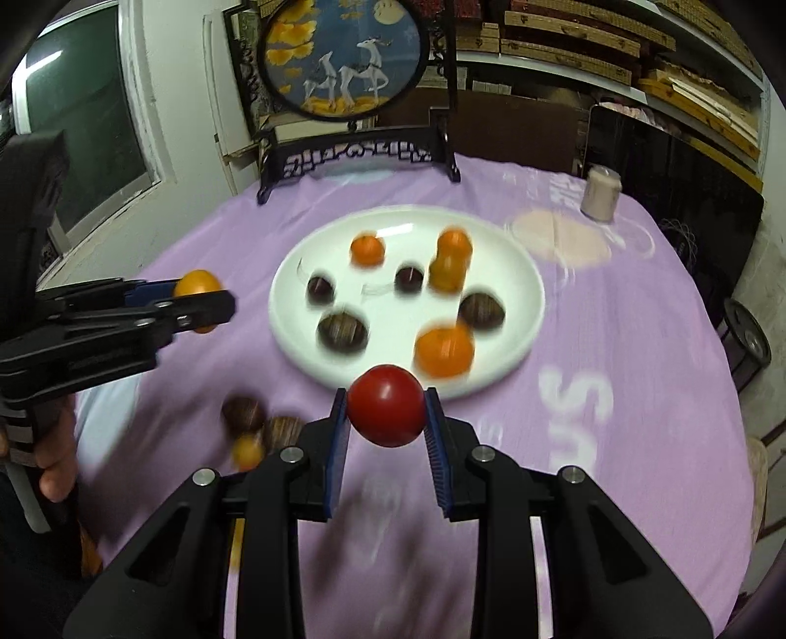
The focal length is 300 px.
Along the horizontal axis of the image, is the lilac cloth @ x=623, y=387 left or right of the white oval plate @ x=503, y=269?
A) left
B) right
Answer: B
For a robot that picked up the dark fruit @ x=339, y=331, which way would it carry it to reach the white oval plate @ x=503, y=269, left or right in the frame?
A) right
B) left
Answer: A
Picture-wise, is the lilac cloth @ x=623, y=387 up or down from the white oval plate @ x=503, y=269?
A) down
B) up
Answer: A
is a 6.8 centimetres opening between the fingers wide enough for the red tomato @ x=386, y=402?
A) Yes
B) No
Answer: A
